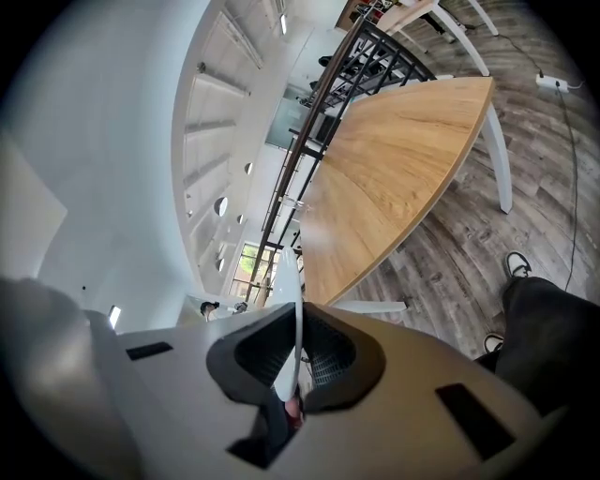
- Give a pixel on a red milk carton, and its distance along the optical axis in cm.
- I can't see the red milk carton here.
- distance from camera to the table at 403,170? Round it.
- 31 centimetres
